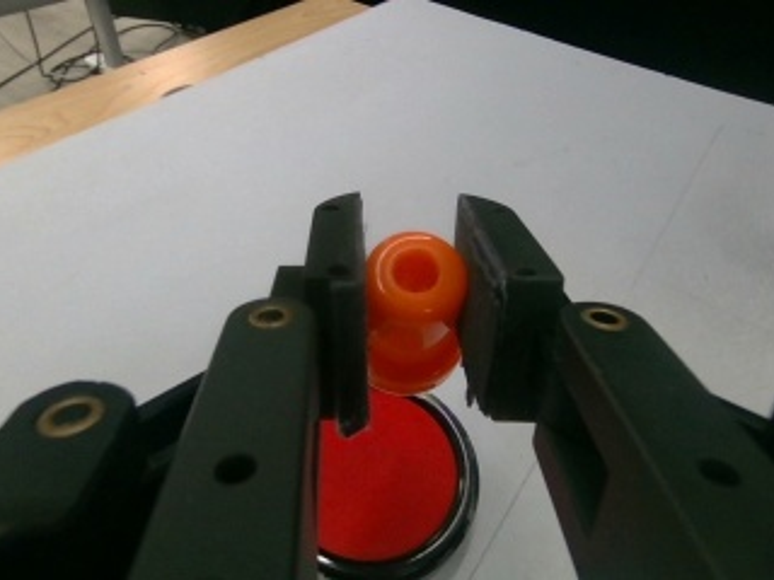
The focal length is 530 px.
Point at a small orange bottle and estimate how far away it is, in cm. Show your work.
Pixel: (417, 283)
Edges: (417, 233), (417, 392)
Size in the image = 392 - 233 = 159 px
Real size ≈ 3.1 cm
Distance from the camera = focal length · real size / size in the image = 530 · 3.1 / 159 = 10.3 cm
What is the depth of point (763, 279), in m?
0.249
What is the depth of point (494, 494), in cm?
16.9
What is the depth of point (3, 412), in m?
0.177
